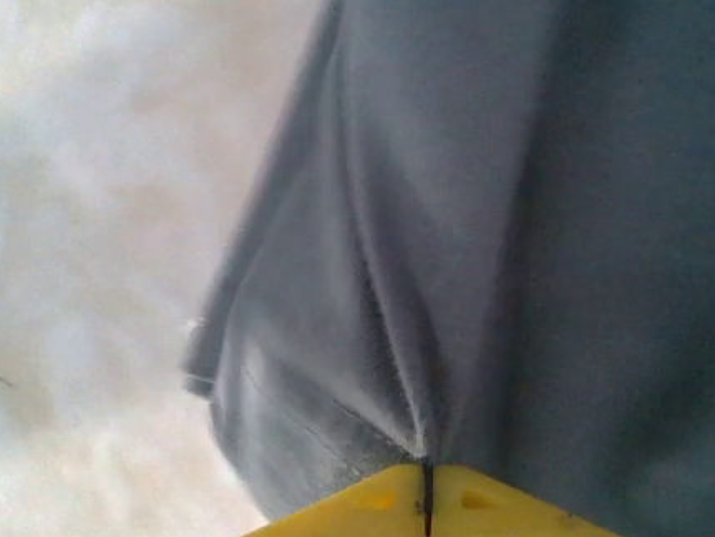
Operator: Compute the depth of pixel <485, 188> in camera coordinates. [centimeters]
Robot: 13 cm
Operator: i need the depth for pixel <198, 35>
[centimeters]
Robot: 16 cm
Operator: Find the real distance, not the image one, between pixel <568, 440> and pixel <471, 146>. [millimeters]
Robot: 61 mm
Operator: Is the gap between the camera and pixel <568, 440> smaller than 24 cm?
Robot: Yep
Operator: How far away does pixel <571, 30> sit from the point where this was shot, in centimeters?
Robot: 13 cm
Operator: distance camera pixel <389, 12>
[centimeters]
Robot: 14 cm
